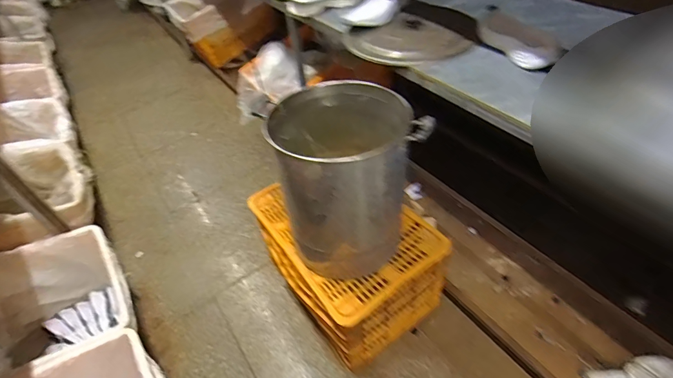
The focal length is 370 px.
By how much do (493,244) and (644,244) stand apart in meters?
0.525

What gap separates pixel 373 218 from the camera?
1018 mm

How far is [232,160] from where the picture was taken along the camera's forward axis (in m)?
2.220

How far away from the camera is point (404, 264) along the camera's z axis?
119.7 centimetres

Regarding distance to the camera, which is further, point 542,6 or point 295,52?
point 295,52

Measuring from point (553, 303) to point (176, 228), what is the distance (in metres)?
1.776

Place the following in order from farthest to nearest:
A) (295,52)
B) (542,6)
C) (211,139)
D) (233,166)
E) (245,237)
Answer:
(211,139) > (233,166) > (245,237) > (295,52) > (542,6)

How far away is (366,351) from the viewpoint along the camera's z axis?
53.56 inches

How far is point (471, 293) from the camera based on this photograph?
1532mm

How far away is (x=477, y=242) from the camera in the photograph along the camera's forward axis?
1.701 m

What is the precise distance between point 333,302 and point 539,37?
0.950 meters

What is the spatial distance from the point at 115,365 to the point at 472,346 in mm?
1224

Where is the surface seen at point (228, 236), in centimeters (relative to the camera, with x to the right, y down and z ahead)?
(-54.4, 24.0, 183.7)

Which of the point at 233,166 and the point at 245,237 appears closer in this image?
the point at 245,237

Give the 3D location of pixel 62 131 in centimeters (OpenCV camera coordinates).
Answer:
(-130.9, -27.5, 173.0)

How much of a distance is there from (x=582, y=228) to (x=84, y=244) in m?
1.925

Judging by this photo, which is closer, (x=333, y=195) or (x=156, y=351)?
(x=333, y=195)

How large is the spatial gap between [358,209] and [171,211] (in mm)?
1391

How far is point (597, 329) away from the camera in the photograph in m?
1.370

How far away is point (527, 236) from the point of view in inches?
70.86

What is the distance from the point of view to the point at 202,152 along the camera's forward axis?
7.588 feet

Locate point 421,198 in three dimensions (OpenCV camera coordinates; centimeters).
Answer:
(44.7, 5.3, 192.1)

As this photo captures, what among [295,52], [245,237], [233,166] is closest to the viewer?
[295,52]
